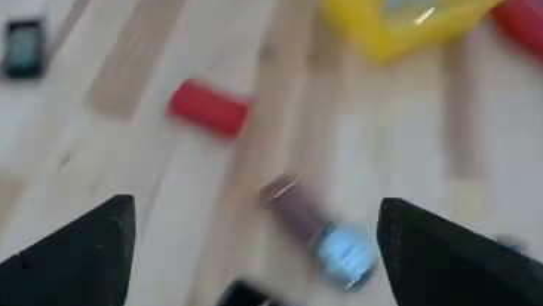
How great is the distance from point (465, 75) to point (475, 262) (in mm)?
454

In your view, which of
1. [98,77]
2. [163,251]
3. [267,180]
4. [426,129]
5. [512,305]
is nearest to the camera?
[512,305]

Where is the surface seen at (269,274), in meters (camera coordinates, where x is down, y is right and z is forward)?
(0.085, -0.003, 0.345)

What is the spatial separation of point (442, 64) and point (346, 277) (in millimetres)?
261

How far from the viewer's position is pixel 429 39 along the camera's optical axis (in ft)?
1.62

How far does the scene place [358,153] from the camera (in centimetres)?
41.8

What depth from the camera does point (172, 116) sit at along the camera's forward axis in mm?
403

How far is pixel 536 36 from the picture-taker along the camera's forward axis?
0.51 metres

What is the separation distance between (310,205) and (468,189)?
0.14m

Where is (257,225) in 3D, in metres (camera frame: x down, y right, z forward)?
(0.053, -0.012, 0.364)

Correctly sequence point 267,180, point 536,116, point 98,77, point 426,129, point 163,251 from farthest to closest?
point 536,116 > point 426,129 > point 98,77 > point 267,180 > point 163,251

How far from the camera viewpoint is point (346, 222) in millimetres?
379

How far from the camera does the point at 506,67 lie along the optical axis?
510 millimetres

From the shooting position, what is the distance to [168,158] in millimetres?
380

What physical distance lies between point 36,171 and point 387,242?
12.61 inches

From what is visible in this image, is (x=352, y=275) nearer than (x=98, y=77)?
Yes

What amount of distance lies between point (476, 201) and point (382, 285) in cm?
11.7

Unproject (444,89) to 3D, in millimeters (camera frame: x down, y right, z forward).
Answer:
(-60, 162, 478)

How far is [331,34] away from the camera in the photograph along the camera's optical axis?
1.621ft

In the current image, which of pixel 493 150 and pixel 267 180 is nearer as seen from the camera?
pixel 267 180

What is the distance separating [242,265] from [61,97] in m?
0.21

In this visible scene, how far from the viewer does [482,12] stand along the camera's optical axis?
49.7 cm

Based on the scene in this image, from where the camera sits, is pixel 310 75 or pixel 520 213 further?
pixel 310 75
